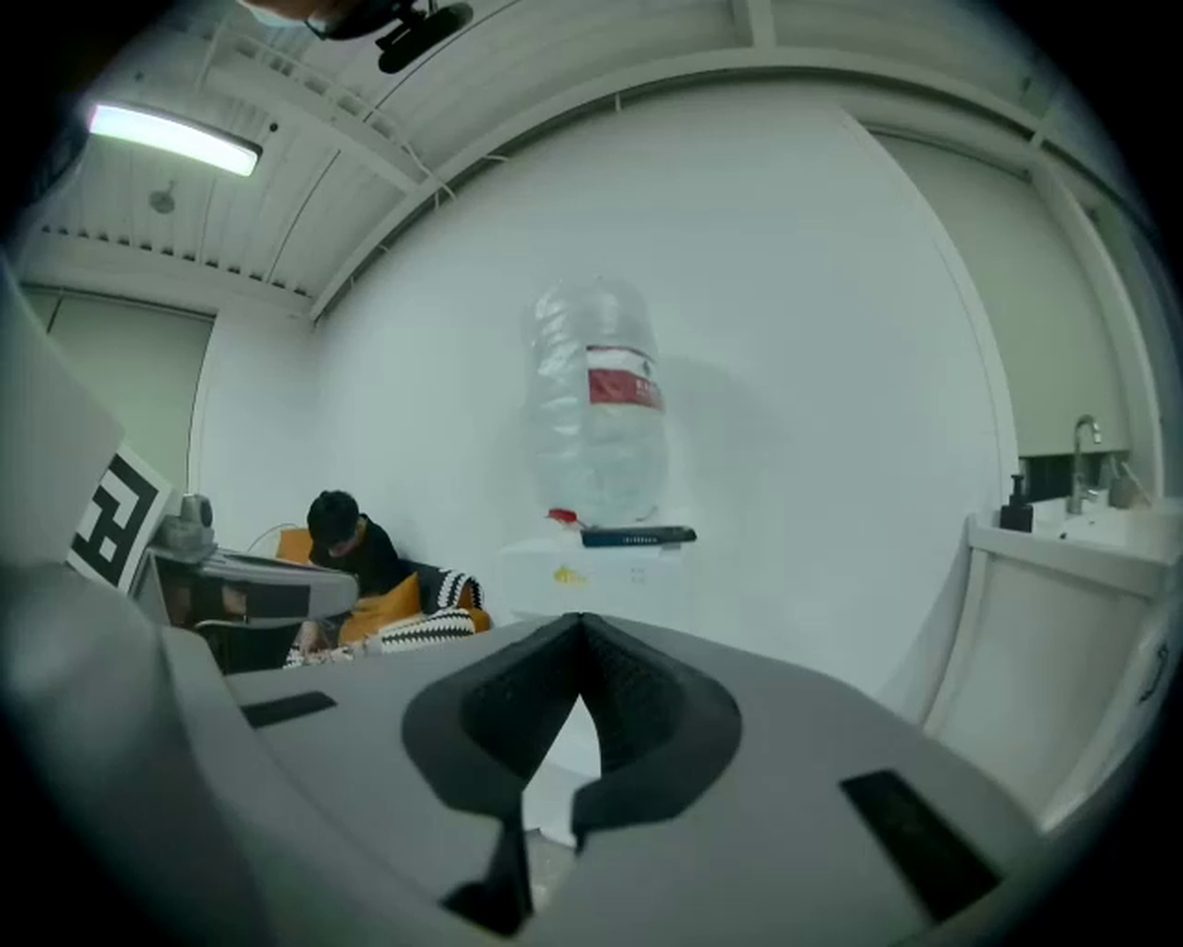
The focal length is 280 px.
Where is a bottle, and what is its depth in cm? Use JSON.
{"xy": [594, 402], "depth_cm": 42.8}
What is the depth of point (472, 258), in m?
0.996
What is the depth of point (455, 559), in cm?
95.4
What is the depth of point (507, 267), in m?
0.899
